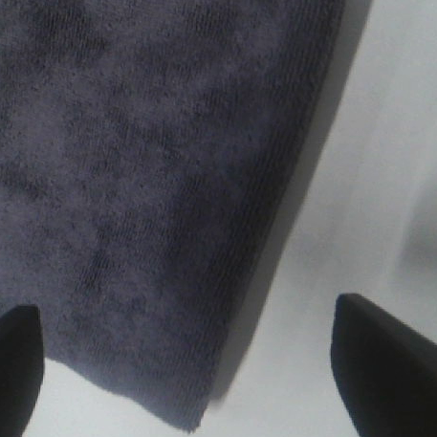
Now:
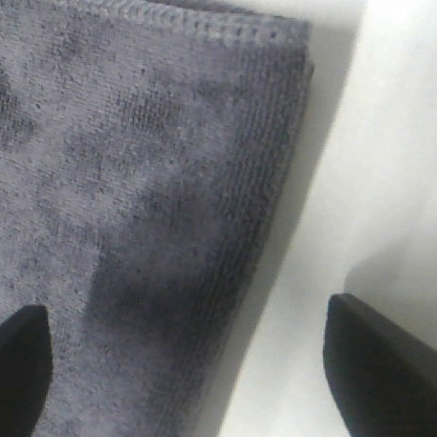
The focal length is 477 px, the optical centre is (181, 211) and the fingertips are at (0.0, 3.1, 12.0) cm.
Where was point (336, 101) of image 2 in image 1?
[367, 6]
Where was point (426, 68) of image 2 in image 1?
out of view
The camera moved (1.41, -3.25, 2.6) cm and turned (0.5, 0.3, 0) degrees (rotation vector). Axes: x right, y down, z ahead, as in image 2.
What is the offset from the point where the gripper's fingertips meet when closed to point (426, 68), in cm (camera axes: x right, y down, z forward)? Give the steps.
Match in image 1: out of view, so can't triangulate
Depth by eye ~ 13.2 cm
Right of the camera = (x - centre x) * depth / focal length = (426 - 181) * 13.2 / 477 = 6.8 cm
Down from the camera = (y - centre y) * depth / focal length = (68 - 211) * 13.2 / 477 = -4.0 cm
From the fingertips = (right, down, depth) - fingertips = (6.8, -4.0, 13.2) - (0.0, 3.1, 12.0) = (6.8, -7.1, 1.2) cm
Between the fingers? no
